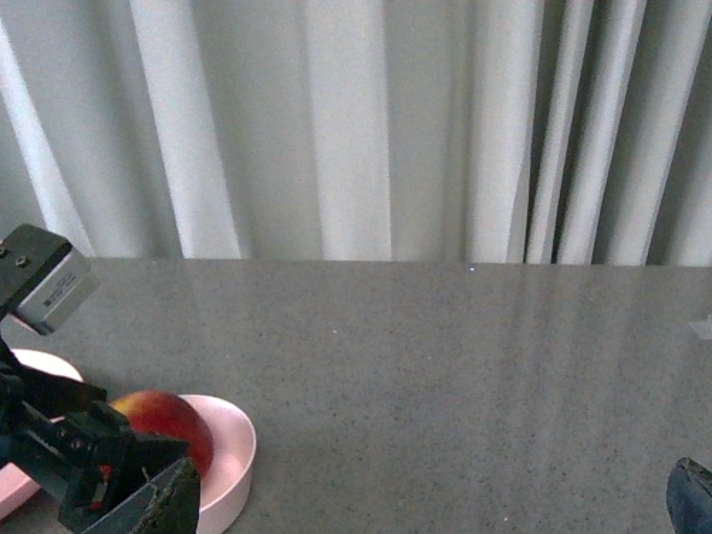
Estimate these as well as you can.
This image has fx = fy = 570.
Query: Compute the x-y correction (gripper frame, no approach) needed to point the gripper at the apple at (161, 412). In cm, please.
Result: left by 15.4 and down by 14.8
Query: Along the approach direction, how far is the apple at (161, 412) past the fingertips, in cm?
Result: 21.7
